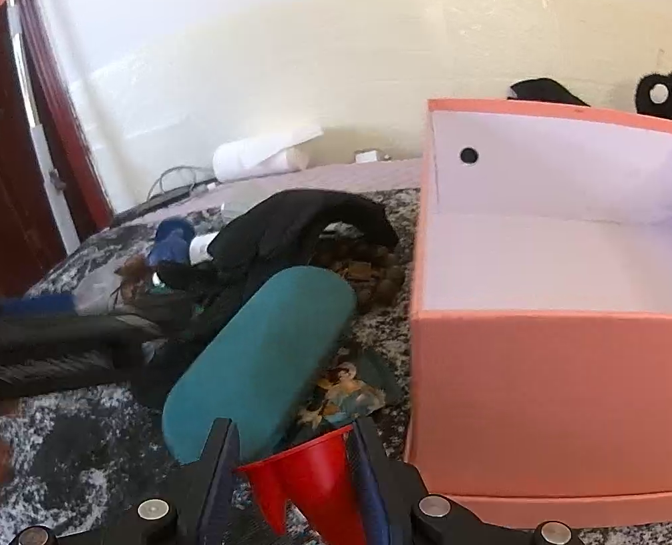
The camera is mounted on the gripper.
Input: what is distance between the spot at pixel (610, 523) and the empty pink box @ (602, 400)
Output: approx. 97 millimetres
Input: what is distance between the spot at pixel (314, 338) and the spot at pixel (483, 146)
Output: approx. 264 millimetres
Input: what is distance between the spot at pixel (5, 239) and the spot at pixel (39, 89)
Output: approx. 1033 millimetres
